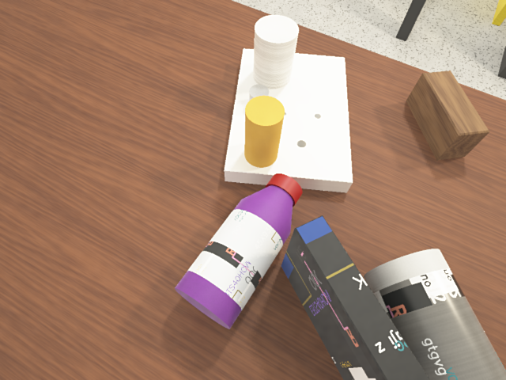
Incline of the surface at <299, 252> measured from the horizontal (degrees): 90
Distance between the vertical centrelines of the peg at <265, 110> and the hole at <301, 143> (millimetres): 41
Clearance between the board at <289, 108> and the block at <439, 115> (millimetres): 73
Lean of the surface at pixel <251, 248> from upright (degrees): 68
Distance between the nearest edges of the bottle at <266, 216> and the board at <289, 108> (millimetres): 6
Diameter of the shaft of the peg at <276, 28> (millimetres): 42
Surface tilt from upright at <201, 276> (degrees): 68
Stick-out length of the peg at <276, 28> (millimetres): 56
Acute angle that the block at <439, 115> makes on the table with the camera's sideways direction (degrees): 81
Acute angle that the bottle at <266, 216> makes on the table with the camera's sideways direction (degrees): 57
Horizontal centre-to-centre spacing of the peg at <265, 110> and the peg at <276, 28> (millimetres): 106
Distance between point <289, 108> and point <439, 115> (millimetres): 146
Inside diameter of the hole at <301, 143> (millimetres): 9
